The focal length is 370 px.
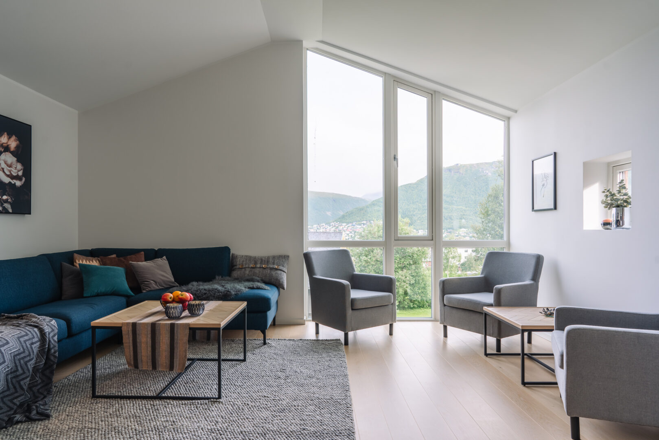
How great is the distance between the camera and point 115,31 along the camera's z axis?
330 cm

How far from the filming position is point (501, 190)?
4.64 m

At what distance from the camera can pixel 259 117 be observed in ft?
14.4

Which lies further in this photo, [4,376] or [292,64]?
[292,64]

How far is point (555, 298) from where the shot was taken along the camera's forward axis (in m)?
3.61

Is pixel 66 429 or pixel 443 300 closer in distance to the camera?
pixel 66 429

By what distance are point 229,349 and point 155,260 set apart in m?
1.33

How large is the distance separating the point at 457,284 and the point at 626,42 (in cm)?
244

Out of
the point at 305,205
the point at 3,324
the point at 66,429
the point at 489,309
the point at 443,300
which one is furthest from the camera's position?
the point at 305,205

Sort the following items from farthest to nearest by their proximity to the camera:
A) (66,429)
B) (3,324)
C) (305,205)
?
(305,205), (3,324), (66,429)

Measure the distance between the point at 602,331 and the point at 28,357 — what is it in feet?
10.6

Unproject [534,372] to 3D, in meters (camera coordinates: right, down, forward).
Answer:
(1.57, 1.17, 2.86)

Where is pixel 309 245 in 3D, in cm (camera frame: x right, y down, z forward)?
(-24, 31, 452)

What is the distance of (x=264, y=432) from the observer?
201 centimetres

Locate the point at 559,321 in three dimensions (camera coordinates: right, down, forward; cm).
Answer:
(151, 67, 245)

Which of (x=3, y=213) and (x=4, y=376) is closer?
(x=4, y=376)

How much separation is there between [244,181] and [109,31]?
1.88m

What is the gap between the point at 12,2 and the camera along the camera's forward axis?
264cm

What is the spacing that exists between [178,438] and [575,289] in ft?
10.9

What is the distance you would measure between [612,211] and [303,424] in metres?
2.94

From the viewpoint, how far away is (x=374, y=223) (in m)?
4.56

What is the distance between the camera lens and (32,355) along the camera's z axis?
2271mm

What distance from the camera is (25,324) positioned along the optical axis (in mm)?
2426
